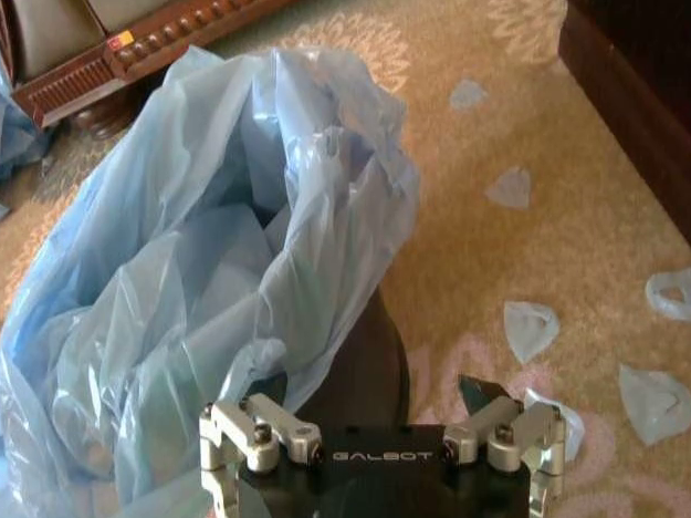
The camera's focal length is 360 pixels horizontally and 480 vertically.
- Can you see whether the point at (x=505, y=371) or the point at (x=17, y=154) is farther from the camera?
- the point at (x=17, y=154)
- What's the length of the vector from the point at (x=484, y=50) to the point at (x=292, y=263) (centimetres)?
- 59.8 centimetres
- Kindly provide the distance between the point at (x=683, y=179) and the point at (x=588, y=125). I need it in centimetres.
- 14.7 centimetres
